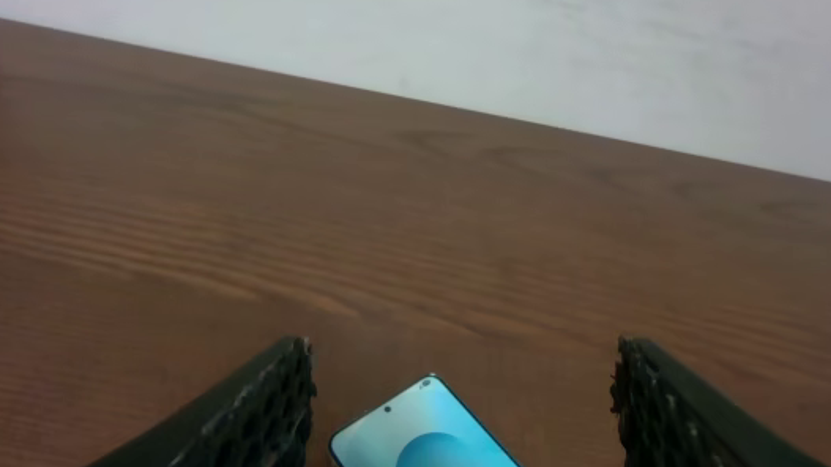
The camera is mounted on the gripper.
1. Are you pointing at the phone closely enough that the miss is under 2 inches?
no
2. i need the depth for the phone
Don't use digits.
ten inches
